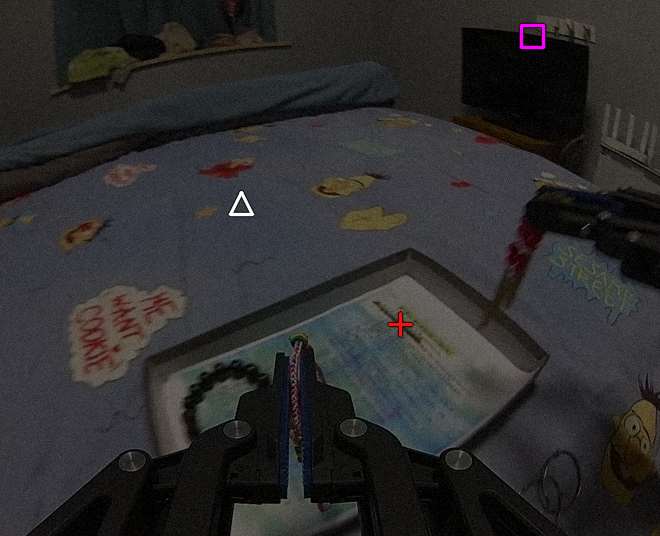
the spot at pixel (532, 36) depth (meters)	1.046
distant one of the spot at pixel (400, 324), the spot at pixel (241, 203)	spot at pixel (241, 203)
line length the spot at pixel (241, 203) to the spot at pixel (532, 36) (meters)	1.511
